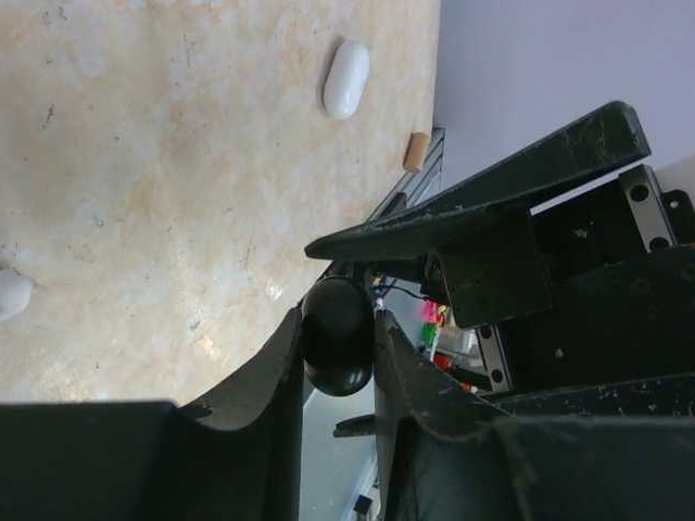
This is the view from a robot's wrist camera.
How far does the spot at [119, 45] lie from the point of view of this shot in inches? Number only.
8.2

How far does the spot at [122, 52] lie from the point of view of this shot in inches? Number only.
8.3

How far does the spot at [477, 198] lie from the point of view of this shot in inches? Number only.
6.8

How far does the spot at [443, 84] lie from the point of view of this shot in inches? Number only.
29.8

How far does the spot at [357, 300] lie from the point of view of this shot in inches? Number only.
5.8

How far does the spot at [68, 300] lie from the point of view of this shot in inches? Number only.
8.5

please estimate depth for the spot at [457, 267]
Measure in inches. Number only.
8.1

